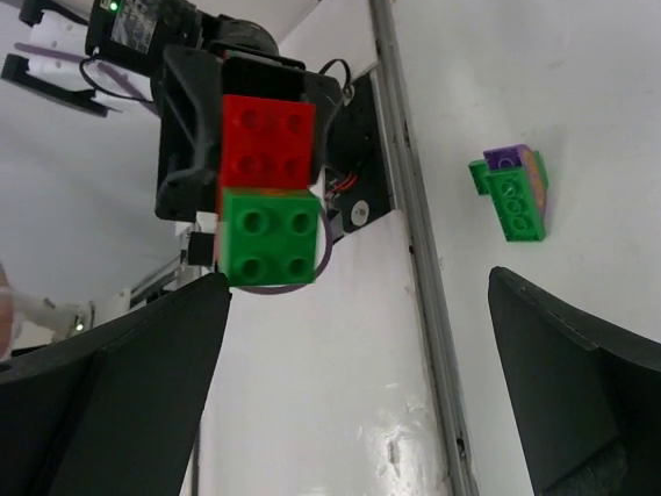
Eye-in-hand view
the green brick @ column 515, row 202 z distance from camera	36.4 centimeters
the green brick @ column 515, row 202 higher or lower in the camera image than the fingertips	higher
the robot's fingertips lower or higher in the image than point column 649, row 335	higher
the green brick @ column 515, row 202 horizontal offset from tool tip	11.8 centimeters to the right
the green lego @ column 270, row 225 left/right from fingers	2.9 centimeters to the left
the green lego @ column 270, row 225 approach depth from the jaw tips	1.5 centimeters
